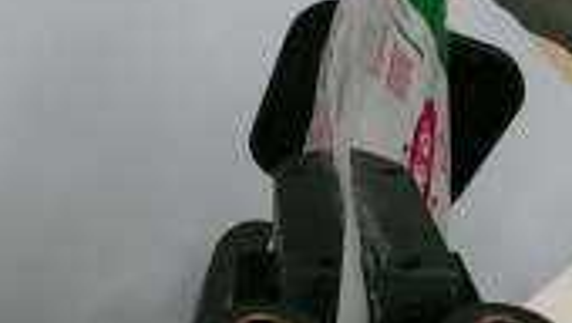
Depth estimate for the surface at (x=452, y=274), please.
8.2 centimetres.
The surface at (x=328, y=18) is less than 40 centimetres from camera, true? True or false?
True.
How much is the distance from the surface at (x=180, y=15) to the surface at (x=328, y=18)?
20.5 centimetres.
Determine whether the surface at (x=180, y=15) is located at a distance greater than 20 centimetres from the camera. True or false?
True.
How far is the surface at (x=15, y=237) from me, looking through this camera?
31.5 centimetres.
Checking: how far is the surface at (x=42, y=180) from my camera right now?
33.1 centimetres.
